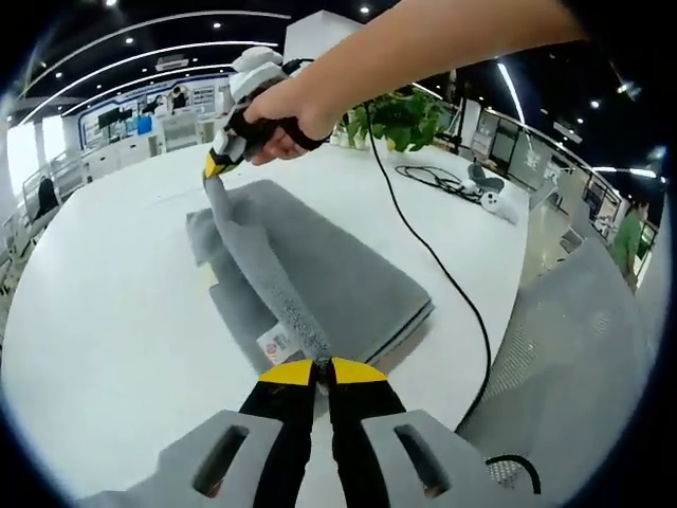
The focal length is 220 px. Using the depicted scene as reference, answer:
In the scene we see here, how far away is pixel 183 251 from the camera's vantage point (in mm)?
255

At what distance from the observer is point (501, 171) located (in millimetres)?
4880

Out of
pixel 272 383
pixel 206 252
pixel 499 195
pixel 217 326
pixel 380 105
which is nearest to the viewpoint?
pixel 272 383

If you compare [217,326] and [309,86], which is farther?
[217,326]

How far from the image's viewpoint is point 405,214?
0.41 metres

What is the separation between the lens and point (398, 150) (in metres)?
0.68

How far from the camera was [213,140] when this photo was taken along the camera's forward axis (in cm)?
210.4

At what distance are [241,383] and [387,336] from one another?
12.5cm

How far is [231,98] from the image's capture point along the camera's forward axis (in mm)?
2479

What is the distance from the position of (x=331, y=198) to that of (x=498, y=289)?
338 millimetres

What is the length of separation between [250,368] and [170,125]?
2.74 metres

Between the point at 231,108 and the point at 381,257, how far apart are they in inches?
138.30

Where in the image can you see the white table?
(95,338)

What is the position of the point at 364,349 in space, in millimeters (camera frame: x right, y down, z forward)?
(25, 71, 162)

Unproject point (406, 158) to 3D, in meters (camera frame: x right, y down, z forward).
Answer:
(0.321, -0.430, 0.865)

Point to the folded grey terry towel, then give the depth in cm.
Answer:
(318, 282), 21.4 cm

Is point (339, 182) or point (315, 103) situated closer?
point (315, 103)

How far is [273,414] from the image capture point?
0.198 feet

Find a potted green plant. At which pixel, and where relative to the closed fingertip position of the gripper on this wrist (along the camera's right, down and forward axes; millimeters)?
[400, 119], offset (225, -503, 483)

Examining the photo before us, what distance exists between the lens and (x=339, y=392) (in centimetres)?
7.6
